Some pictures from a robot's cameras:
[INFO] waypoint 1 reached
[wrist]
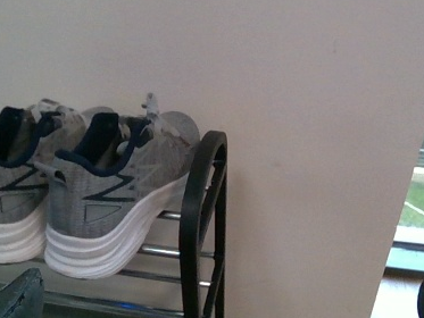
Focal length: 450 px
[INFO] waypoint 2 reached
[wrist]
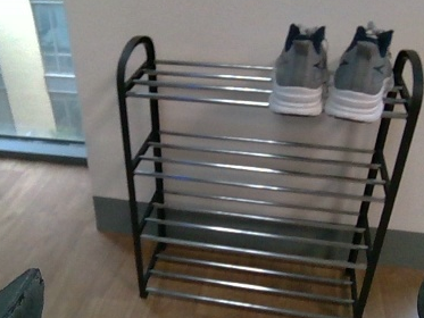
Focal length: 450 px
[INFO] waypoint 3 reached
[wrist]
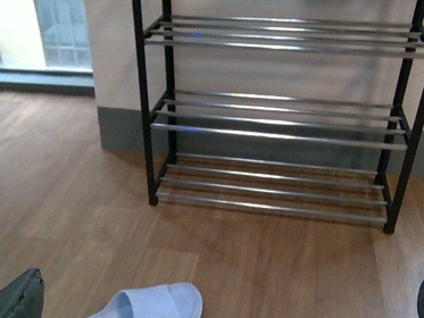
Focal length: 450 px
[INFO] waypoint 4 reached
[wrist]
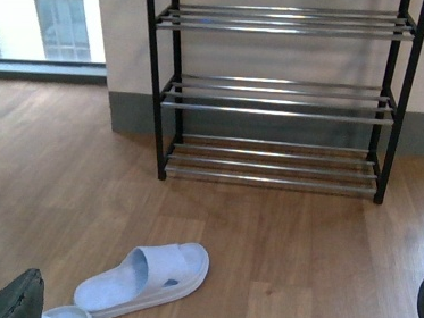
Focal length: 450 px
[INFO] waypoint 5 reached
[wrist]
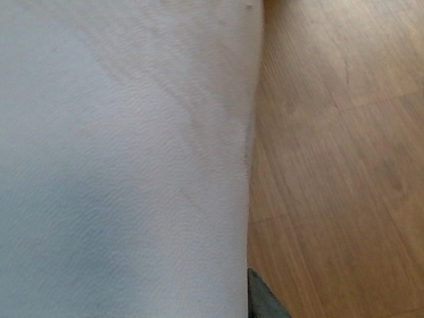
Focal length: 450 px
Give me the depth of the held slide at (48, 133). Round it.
About 7 centimetres
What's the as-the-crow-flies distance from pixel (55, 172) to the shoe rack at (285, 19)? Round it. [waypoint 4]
About 65 centimetres
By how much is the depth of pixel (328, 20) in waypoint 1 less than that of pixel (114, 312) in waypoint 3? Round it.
19 centimetres
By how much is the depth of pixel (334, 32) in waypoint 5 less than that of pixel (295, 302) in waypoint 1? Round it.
10 centimetres
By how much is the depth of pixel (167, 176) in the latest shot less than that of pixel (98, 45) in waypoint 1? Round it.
50 centimetres
